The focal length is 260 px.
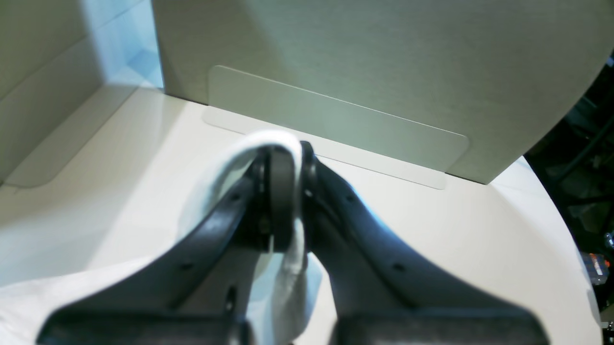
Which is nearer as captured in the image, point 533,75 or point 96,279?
point 96,279

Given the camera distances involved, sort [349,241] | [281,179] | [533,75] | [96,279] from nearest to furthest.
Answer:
[349,241] < [281,179] < [96,279] < [533,75]

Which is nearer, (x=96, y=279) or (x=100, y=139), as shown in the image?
(x=96, y=279)

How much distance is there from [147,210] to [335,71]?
36.2cm

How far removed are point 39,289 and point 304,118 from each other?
1.454 ft

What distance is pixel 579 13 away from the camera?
1.131 feet

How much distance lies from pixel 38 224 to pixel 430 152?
64.3 cm

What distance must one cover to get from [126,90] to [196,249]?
1.863 ft

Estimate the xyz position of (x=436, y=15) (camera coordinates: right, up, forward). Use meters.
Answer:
(0.184, 0.222, 0.369)

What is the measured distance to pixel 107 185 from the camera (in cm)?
37.2

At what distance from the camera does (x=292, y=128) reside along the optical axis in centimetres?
54.8

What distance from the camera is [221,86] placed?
0.496m

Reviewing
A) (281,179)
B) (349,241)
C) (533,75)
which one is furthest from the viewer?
(533,75)

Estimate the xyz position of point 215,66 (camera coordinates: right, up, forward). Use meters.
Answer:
(-0.161, 0.189, 0.465)

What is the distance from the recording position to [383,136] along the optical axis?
0.536 meters

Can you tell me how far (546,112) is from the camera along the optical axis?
45.0cm

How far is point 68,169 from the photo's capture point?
371 millimetres

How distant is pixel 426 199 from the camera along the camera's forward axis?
0.533m

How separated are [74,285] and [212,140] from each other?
0.278 meters

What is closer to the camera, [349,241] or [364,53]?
[349,241]

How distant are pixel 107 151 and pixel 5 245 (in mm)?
167

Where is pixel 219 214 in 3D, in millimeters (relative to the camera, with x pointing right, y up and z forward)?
(-25, -12, 76)

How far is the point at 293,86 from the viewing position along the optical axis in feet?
1.566
